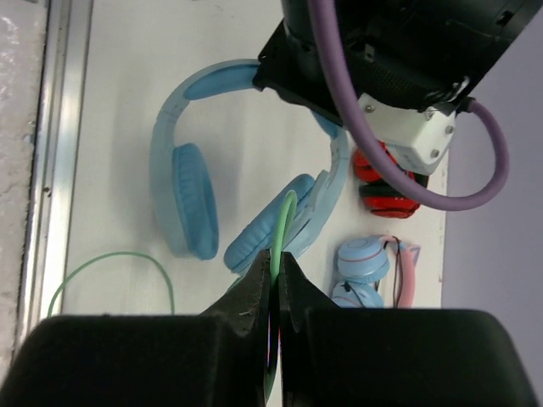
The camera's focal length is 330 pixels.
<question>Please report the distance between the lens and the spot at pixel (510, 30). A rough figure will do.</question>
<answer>12 centimeters</answer>
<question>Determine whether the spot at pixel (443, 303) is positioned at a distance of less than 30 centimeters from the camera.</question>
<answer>no</answer>
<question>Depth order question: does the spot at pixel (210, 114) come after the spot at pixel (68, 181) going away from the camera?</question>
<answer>yes</answer>
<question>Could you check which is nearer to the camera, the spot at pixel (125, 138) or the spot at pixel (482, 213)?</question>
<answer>the spot at pixel (125, 138)</answer>
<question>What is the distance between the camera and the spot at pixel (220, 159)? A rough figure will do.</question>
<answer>46 centimeters</answer>
